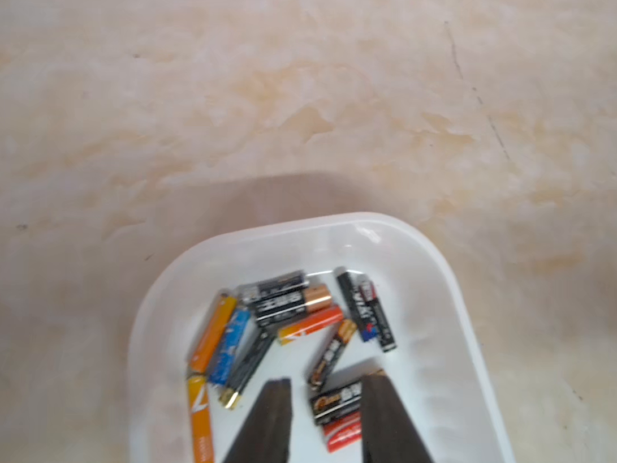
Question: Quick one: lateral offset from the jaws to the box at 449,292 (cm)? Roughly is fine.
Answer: 7 cm to the right

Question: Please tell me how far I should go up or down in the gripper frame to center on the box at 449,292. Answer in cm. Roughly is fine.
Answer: 6 cm down

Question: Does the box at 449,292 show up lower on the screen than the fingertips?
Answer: no

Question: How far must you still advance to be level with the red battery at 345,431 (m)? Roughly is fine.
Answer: roughly 0.07 m

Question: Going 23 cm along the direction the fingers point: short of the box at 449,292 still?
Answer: no

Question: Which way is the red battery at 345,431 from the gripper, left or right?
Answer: right

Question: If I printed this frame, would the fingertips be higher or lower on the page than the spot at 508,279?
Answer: lower

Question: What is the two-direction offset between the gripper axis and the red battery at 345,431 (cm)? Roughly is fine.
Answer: 1 cm to the right, 13 cm down

